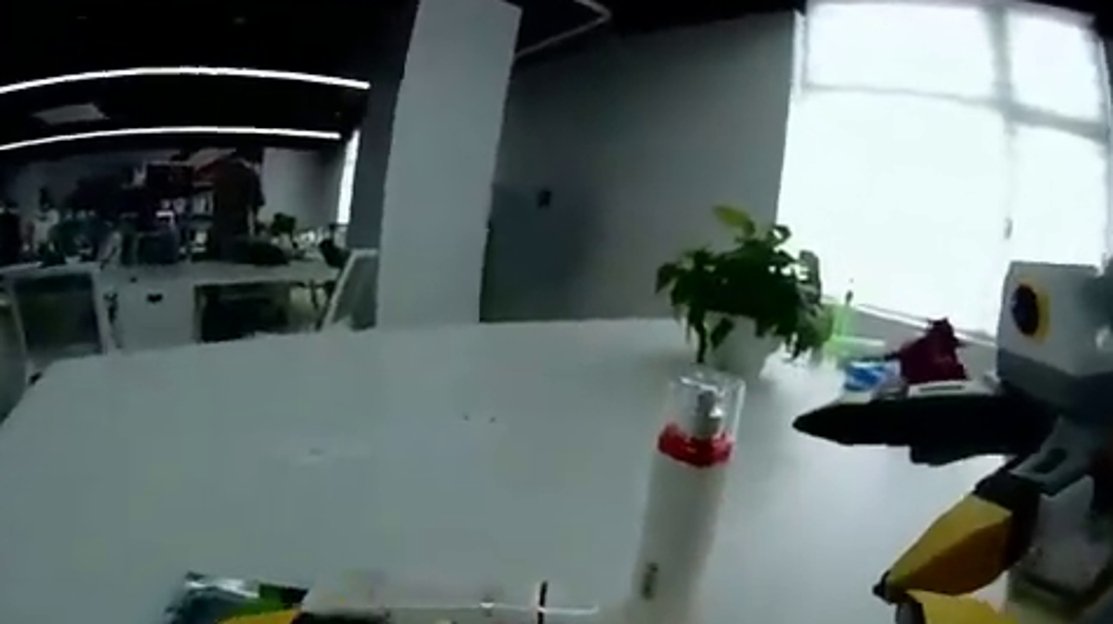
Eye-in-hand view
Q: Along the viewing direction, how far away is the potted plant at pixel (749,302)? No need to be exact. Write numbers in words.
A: nine hundred fifty-two millimetres
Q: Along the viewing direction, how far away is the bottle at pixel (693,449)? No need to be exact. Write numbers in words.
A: two hundred seventy-eight millimetres
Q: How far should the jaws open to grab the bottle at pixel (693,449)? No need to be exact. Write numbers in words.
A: forty-four millimetres
